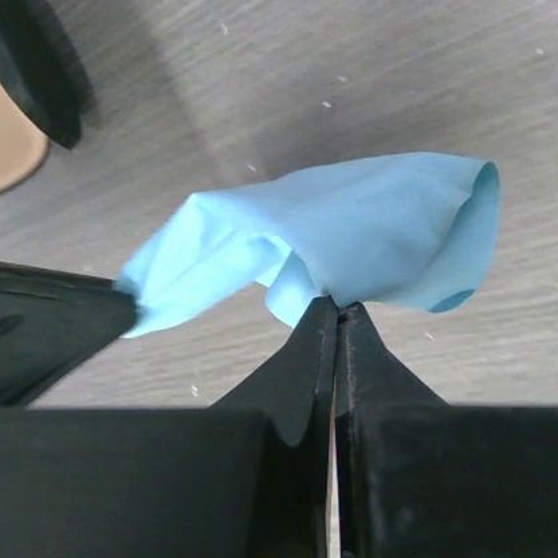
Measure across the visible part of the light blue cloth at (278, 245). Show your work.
Actual size ≈ 11.9 cm
Endpoints: (131, 259), (497, 226)
Size in pixels = √((497 - 131)² + (259 - 226)²) = 367 px
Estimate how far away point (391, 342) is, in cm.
24.8
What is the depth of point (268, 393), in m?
0.086
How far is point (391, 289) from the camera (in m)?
0.143
